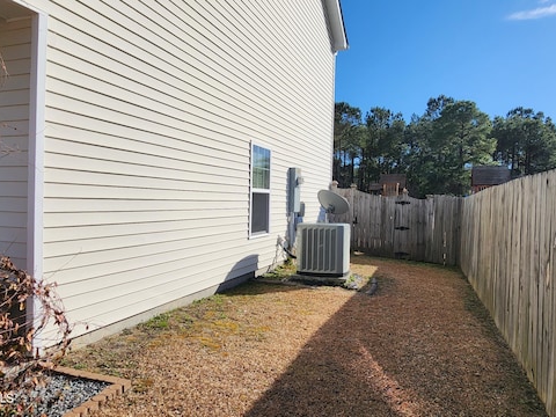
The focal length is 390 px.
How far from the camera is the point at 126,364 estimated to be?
3328mm

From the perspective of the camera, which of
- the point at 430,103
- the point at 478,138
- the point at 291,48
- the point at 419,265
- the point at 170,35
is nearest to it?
the point at 170,35

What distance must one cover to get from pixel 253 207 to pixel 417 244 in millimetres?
5671

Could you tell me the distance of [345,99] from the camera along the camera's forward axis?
33.4 m

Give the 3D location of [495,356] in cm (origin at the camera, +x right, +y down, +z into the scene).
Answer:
(216, 147, 373)

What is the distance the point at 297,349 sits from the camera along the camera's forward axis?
388 cm

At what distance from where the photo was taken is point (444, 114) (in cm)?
3299

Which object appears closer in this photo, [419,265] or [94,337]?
[94,337]

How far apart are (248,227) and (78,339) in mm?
3494

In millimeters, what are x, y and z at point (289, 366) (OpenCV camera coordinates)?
(102, 1415, 3452)

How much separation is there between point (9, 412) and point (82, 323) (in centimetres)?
147

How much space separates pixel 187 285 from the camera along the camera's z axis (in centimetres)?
513

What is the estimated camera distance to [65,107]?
340 cm

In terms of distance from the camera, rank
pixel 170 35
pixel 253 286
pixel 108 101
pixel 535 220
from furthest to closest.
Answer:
pixel 253 286 > pixel 170 35 > pixel 108 101 > pixel 535 220

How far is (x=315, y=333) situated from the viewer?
4.38 metres

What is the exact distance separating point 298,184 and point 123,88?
4.77m

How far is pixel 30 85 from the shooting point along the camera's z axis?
316 cm

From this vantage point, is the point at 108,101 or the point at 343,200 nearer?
the point at 108,101

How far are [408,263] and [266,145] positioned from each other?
17.7ft

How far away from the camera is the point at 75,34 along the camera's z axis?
11.3 ft

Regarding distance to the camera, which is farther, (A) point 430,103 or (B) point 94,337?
(A) point 430,103

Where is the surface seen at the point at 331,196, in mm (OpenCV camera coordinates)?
(1161, -261, 8213)

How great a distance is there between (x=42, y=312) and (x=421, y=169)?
3342cm
